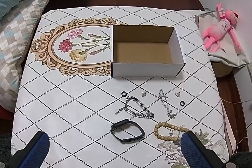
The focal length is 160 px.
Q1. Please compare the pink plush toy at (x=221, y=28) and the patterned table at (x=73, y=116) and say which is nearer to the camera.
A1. the patterned table

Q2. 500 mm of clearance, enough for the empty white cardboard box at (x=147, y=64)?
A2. yes

